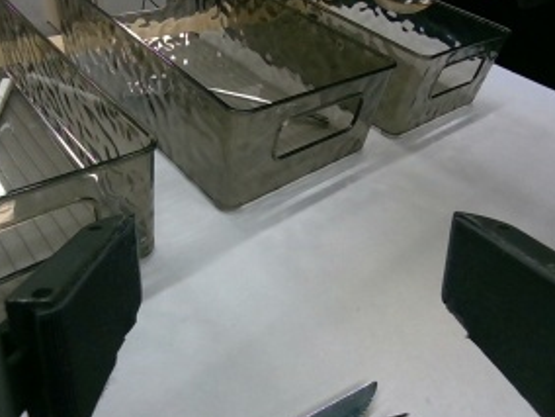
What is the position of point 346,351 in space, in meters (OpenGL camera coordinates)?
(0.036, -0.074, -0.221)

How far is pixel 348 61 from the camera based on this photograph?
34.0 cm

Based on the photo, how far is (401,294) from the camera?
25.4 centimetres

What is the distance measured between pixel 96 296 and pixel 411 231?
0.26 metres

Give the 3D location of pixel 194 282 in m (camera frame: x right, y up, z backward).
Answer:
(-0.047, -0.042, -0.236)

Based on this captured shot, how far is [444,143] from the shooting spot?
392 mm

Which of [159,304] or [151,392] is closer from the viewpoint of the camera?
[151,392]

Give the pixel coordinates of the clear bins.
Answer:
(237, 81)

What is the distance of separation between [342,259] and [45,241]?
17.6 cm

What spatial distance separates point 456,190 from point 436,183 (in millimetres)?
16

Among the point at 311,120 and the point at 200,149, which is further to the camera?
the point at 311,120

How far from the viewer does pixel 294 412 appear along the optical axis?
0.19 m

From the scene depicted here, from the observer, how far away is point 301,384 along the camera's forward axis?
0.670 ft

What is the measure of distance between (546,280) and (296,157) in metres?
0.23

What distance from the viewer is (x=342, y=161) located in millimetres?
345

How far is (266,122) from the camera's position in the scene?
0.804 feet

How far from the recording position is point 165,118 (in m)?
0.29

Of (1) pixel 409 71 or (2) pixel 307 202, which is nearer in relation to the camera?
(2) pixel 307 202
